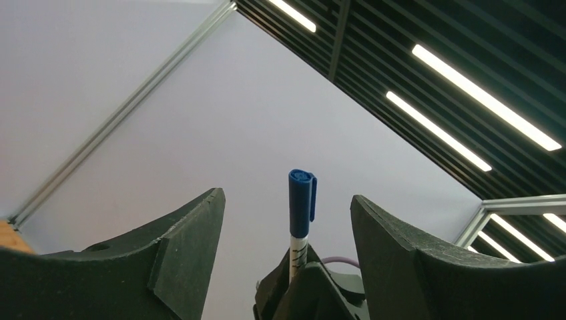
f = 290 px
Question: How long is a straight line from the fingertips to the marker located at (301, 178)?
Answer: 0.6 inches, roughly.

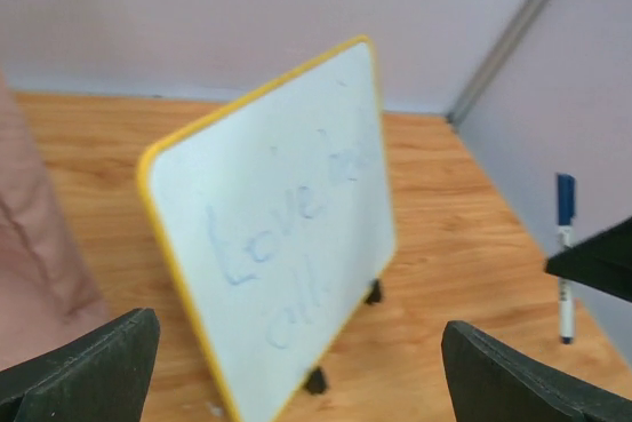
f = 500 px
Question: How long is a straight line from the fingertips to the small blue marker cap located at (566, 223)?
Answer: 13.2 inches, roughly.

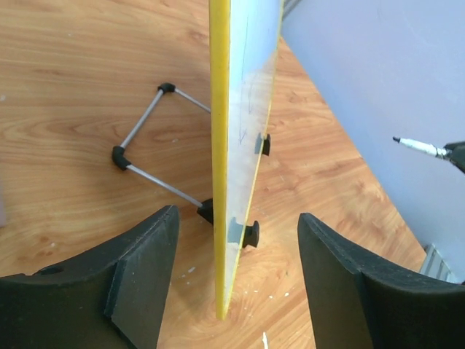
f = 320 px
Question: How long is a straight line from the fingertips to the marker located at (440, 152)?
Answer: 9.7 inches, roughly.

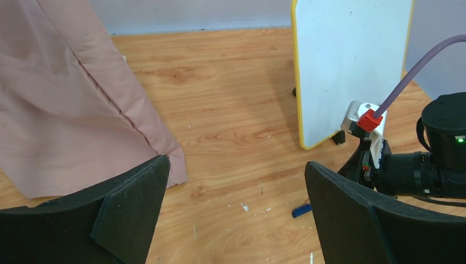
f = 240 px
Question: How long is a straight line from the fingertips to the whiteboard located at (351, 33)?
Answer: 16.0 inches, roughly.

